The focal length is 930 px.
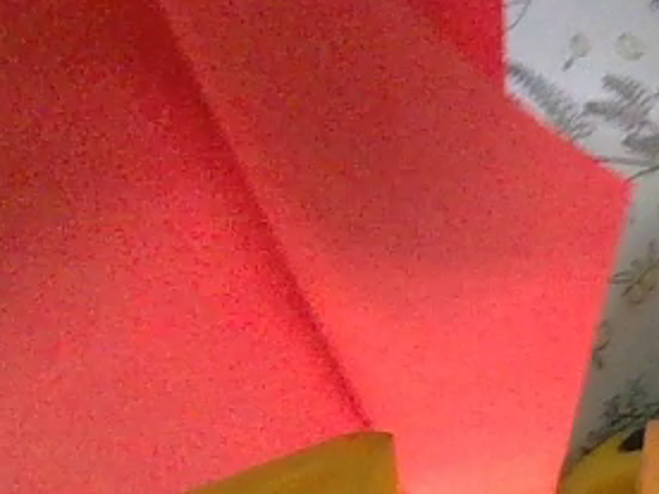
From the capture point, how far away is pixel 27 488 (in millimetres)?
134

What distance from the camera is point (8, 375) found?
0.128 meters

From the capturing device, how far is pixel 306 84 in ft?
0.425

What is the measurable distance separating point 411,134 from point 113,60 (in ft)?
0.138

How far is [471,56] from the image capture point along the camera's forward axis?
0.149 m

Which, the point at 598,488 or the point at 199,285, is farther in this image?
the point at 598,488

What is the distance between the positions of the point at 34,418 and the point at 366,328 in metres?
0.047

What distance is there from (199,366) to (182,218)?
0.87 inches

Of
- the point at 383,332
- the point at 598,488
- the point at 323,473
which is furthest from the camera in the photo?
the point at 598,488

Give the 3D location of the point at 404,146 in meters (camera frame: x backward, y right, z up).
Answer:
(-0.137, 0.011, 0.015)

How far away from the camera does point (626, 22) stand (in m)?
0.165

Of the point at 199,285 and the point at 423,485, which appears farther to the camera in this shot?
the point at 423,485

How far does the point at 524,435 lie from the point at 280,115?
0.071m

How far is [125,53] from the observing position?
4.86 inches

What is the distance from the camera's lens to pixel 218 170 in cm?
13.4

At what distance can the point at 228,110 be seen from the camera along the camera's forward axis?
12.9cm

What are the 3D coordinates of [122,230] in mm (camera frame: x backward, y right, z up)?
(-130, -27, 3)

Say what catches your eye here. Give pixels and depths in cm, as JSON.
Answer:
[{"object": "folded bright red paper sheet", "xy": [91, 84], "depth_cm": 12.3}]
